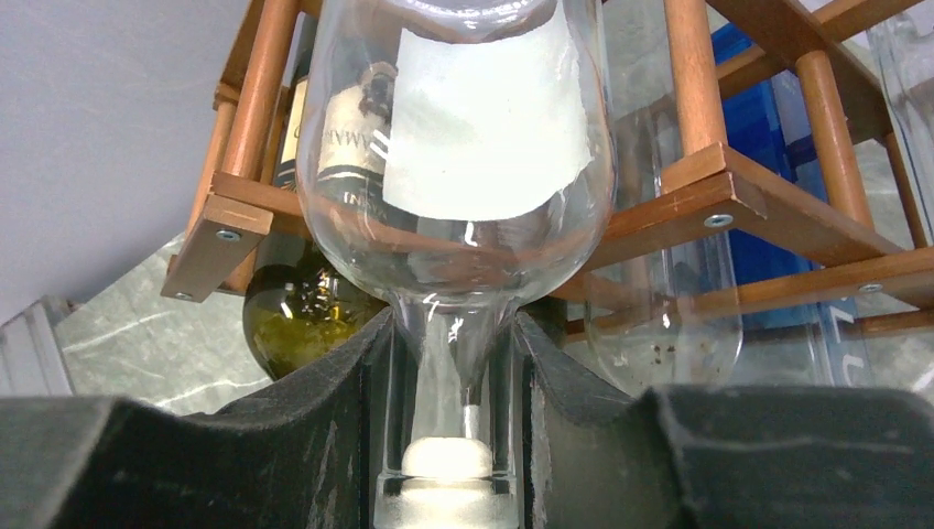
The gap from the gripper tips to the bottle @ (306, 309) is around 8.9 centimeters.
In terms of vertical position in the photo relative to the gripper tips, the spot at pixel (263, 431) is further down.
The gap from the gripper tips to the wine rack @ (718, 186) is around 8.4 centimeters.
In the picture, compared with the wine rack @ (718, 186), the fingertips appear lower.
